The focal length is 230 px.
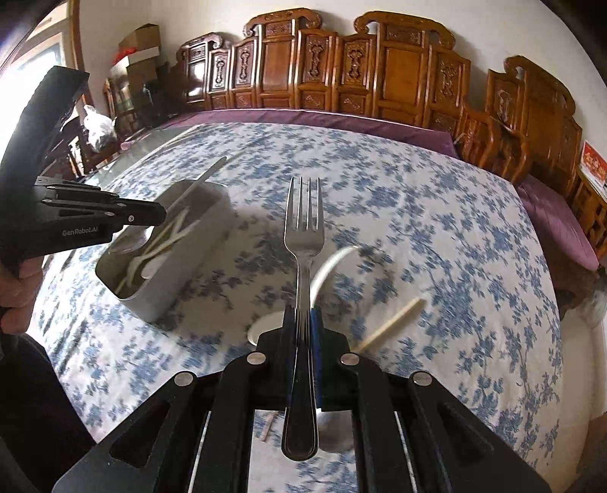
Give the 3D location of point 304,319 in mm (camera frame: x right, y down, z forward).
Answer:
(1, 32, 116)

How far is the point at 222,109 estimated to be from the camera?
132.3 centimetres

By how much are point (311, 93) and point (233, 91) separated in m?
0.562

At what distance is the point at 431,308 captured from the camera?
23.1 centimetres

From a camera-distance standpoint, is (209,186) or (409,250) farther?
(209,186)

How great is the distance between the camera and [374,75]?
879 millimetres

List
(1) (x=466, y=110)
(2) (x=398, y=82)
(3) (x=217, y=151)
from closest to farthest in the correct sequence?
1. (3) (x=217, y=151)
2. (1) (x=466, y=110)
3. (2) (x=398, y=82)

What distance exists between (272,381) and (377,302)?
194mm

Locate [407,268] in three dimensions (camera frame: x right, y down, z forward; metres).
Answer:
(0.131, 0.015, 0.269)

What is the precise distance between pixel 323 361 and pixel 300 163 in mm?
430

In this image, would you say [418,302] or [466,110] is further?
[466,110]

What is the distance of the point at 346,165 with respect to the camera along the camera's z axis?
436mm

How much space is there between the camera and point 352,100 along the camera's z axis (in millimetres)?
1008

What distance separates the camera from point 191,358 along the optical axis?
0.676 ft

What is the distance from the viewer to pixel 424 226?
315mm

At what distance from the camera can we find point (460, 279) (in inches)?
9.92

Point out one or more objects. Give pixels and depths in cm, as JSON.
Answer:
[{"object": "blue-flowered tablecloth", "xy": [417, 212], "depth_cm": 33.6}, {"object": "steel fork", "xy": [304, 243], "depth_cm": 16.5}]

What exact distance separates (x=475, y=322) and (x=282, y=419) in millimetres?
236
